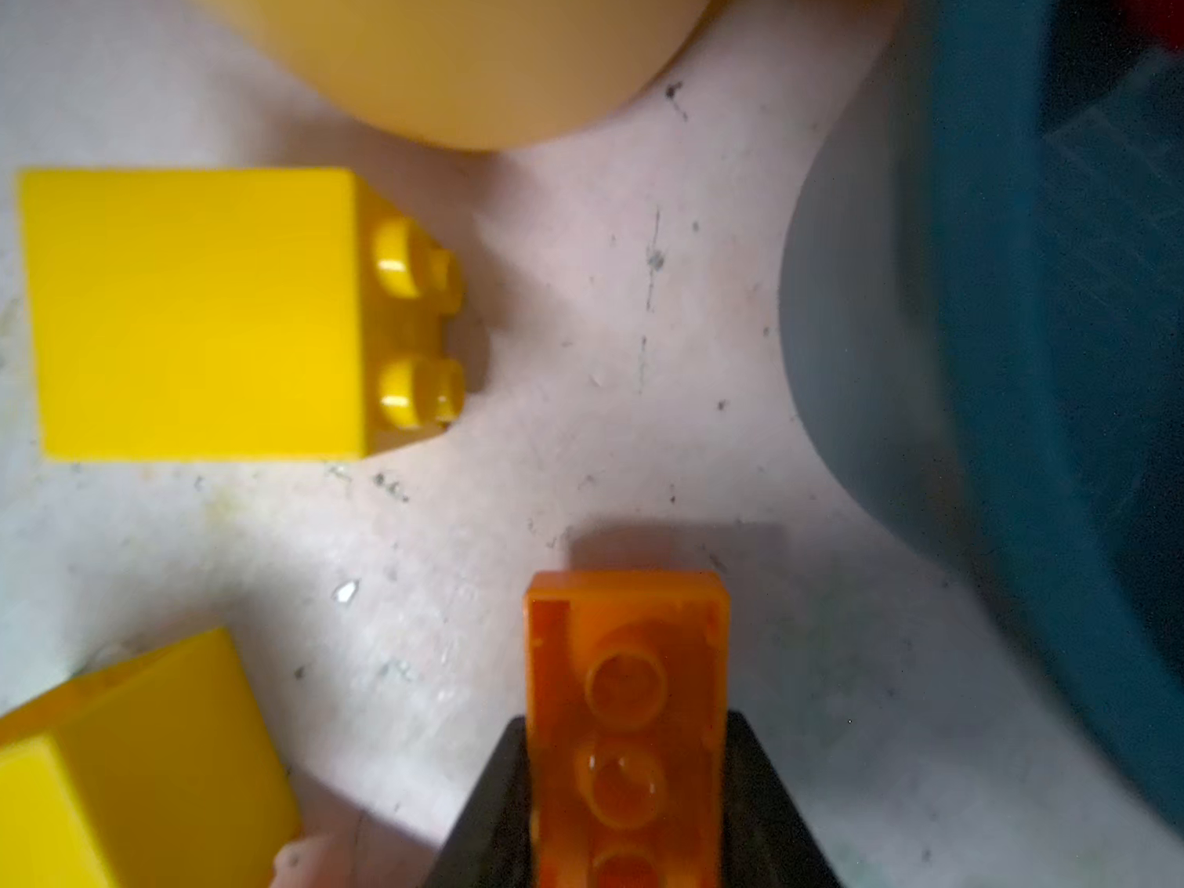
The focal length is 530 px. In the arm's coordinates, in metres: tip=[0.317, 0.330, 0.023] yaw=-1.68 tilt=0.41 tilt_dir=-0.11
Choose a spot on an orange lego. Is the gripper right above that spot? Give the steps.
Orange lego: pixel (628, 663)
Going straight down, the gripper lands at: (612, 739)
Gap right in the picture ≈ 0.003 m
Gap up in the picture ≈ 0.019 m
Picture right, in the arm's axes = (cos(yaw), sin(yaw)) = (cos(-1.68), sin(-1.68)) = (-0.109, -0.994)
Picture up, in the arm's axes = (-sin(yaw), cos(yaw)) = (0.994, -0.109)
Move = gap right · picture right + gap up · picture up = 0.003 · (-0.109, -0.994) + 0.019 · (0.994, -0.109) = (0.019, -0.005) m
Goal = tip + move = (0.317, 0.330) + (0.019, -0.005) = (0.336, 0.325) m
Length of the move = √(0.019² + (-0.005)²) = 0.01965 m
Lined up (within 0.02 m)? 0.01965 < 0.02, so yes
